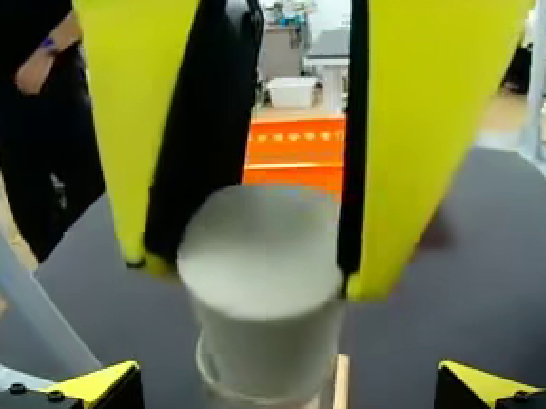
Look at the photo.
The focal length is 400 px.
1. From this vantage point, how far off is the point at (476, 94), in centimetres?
6.4 centimetres
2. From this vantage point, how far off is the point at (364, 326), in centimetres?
32.2 centimetres
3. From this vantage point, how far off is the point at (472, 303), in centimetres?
32.7 centimetres
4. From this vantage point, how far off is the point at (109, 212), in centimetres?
53.8 centimetres
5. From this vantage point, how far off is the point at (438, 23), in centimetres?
6.4 centimetres
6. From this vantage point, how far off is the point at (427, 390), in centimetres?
25.6 centimetres
